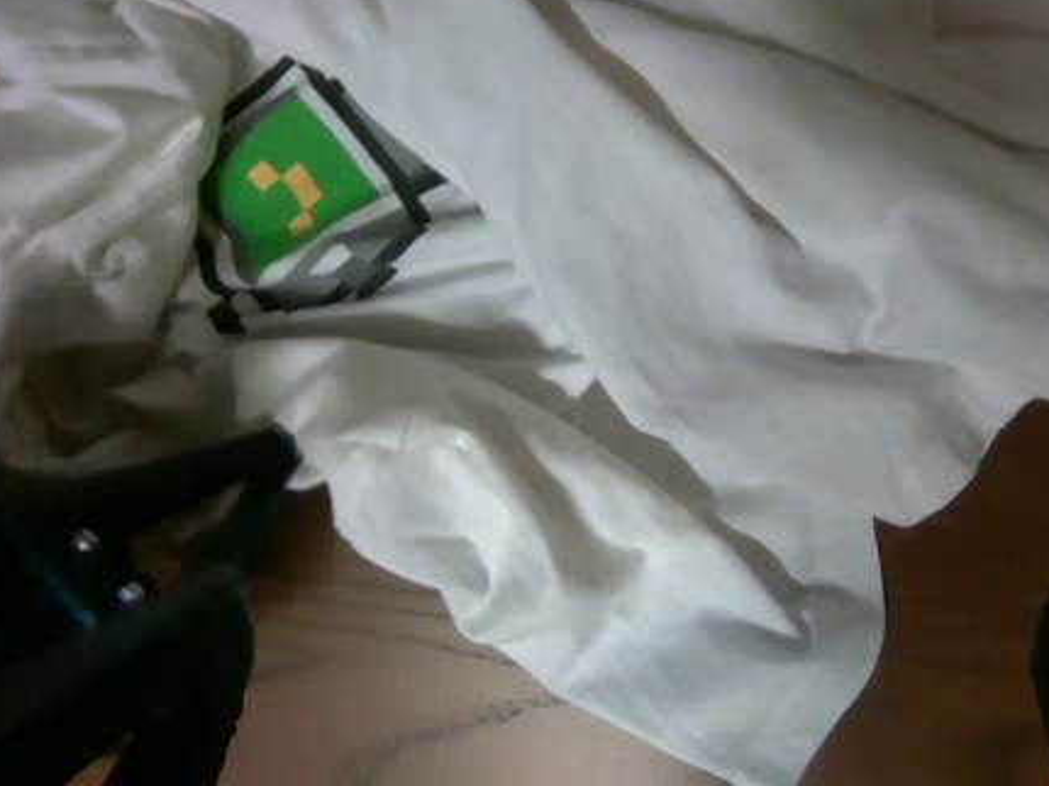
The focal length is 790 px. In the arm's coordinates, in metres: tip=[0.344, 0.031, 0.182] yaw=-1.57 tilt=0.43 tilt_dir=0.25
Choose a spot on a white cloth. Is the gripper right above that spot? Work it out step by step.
White cloth: at (889, 159)
Where the gripper would land: (701, 438)
Error right in the picture: about 0.058 m
Error up in the picture: about 0.092 m
Picture right, in the arm's axes = (cos(yaw), sin(yaw)) = (cos(-1.57), sin(-1.57)) = (0.001, -1.000)
Picture up, in the arm's axes = (-sin(yaw), cos(yaw)) = (1.000, 0.001)
Move = error right * picture right + error up * picture up = 0.058 * (0.001, -1.000) + 0.092 * (1.000, 0.001) = (0.092, -0.058) m
New position = tip + move = (0.344, 0.031) + (0.092, -0.058) = (0.436, -0.027) m
Length of the move = sqrt(0.092^2 + (-0.058)^2) = 0.109 m
Lined up (within 0.02 m)? 0.109 >= 0.02, so no
